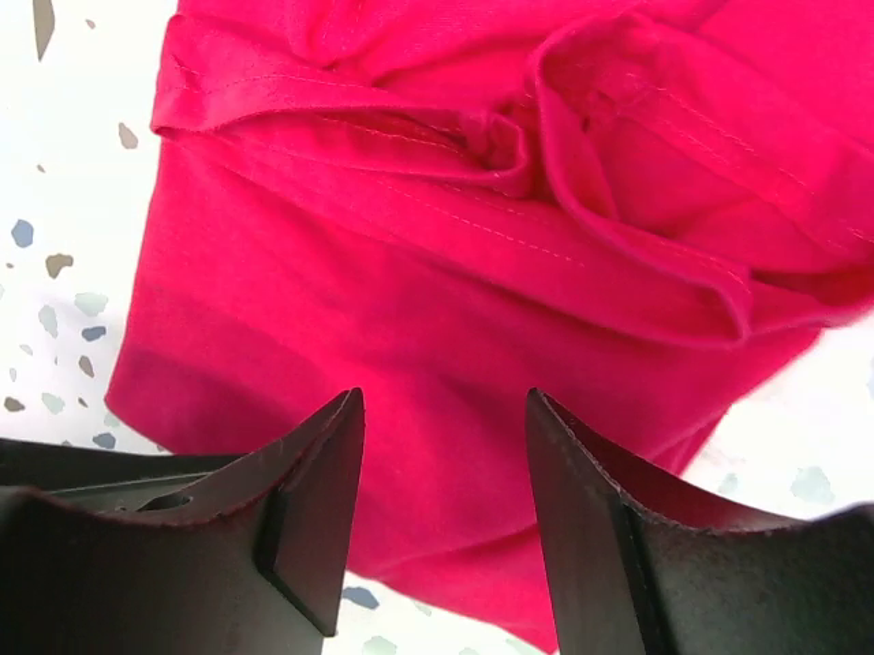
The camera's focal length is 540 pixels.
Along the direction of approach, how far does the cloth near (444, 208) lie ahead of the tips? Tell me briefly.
3.3 cm from the fingertips.

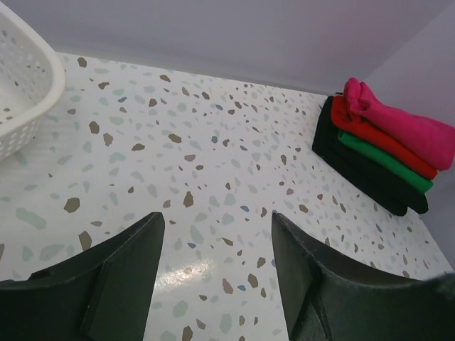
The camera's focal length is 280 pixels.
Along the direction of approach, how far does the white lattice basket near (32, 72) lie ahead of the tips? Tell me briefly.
19.7 cm from the fingertips.

